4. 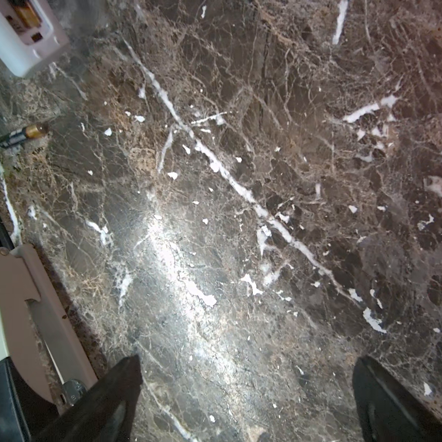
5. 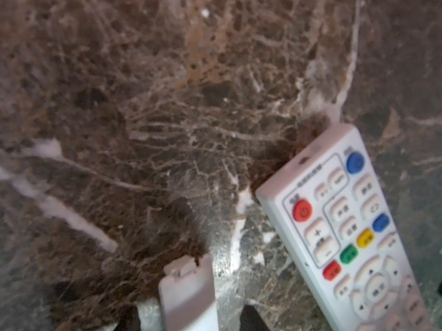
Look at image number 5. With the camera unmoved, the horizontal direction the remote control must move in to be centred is left.
